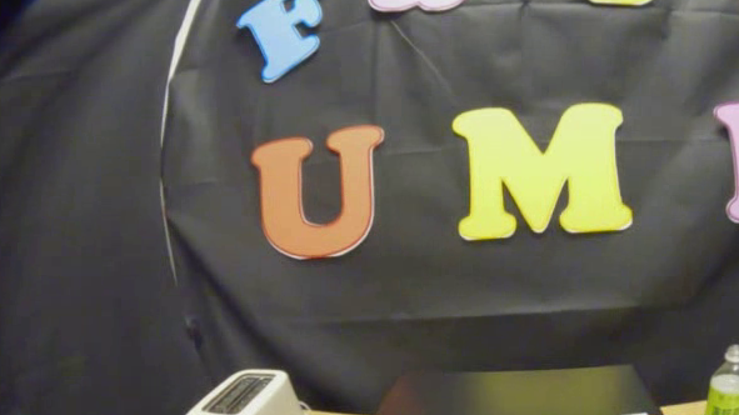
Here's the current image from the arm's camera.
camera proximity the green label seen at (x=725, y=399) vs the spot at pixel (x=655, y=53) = The green label seen at (x=725, y=399).
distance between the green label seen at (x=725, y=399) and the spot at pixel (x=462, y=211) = 626 millimeters.
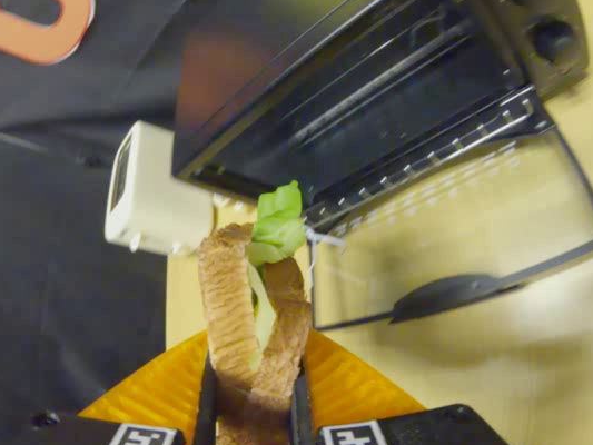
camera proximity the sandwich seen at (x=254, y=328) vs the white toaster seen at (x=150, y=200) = The sandwich.
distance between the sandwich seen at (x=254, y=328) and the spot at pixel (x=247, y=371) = 17 millimeters.
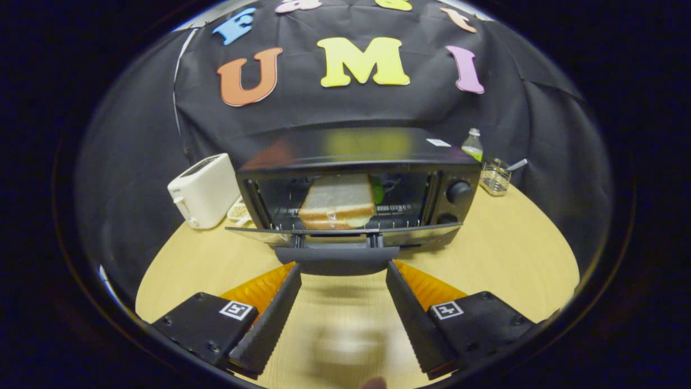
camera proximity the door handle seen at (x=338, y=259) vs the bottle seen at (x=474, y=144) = The door handle.
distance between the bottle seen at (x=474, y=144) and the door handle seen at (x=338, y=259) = 492 millimeters.
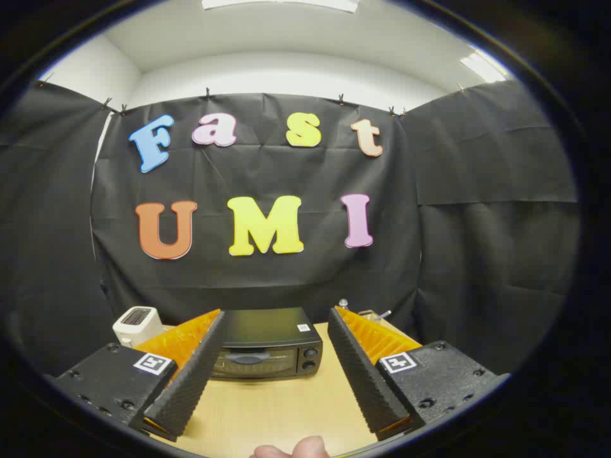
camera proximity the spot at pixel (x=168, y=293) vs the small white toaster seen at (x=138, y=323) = The small white toaster seen at (x=138, y=323).
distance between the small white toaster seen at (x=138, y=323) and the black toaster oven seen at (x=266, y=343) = 465 millimeters.
